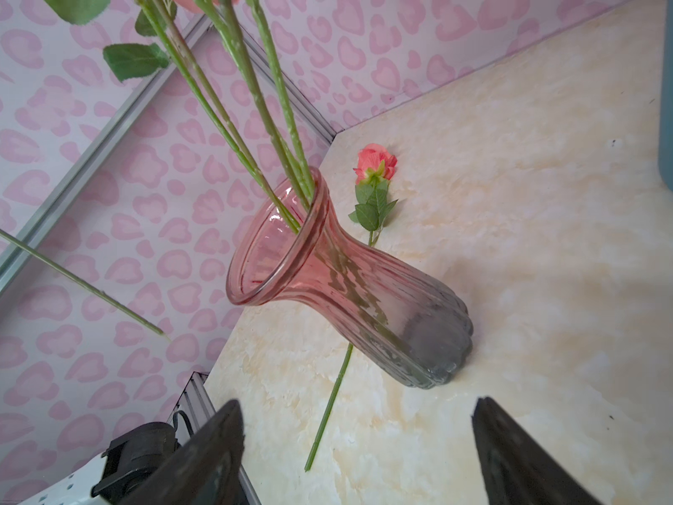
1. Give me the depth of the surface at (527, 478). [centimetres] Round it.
6 cm
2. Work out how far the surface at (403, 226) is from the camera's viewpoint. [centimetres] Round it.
43 cm
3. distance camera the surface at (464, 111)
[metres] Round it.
0.45 m
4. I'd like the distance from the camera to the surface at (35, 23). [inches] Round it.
22 in
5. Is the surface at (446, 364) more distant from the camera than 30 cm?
Nope
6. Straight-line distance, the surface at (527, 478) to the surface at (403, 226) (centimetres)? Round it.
38 cm
